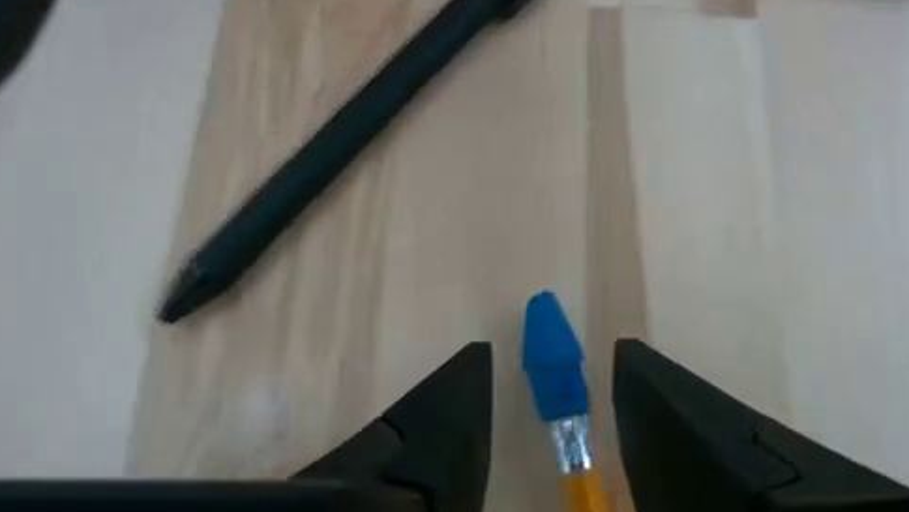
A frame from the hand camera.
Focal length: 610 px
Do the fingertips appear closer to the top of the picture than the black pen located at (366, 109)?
No.

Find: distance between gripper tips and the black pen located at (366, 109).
7.2 centimeters in a straight line.

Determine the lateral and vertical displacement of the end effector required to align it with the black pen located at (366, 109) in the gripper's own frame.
Move 4.0 centimeters left and 4.2 centimeters up.

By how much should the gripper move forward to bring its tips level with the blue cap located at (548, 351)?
0.7 centimeters in the pointing direction.

